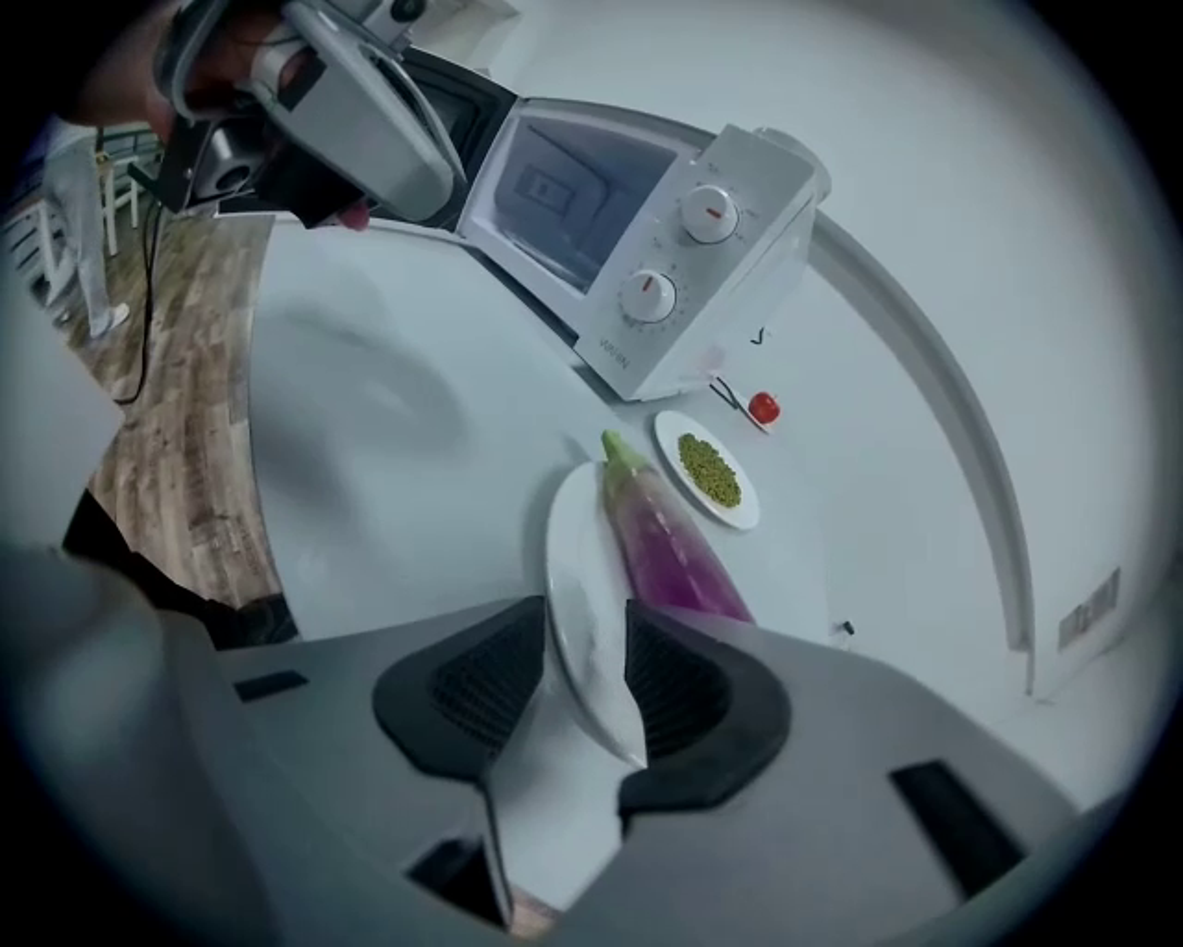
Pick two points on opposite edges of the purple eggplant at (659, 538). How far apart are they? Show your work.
Actual size ≈ 4.1 cm
Opposite edges: (626, 560), (691, 518)
Size in the image = √((691 - 626)² + (560 - 518)²) = 77 px
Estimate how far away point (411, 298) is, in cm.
21.1
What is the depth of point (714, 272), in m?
0.167
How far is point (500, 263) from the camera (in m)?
0.325
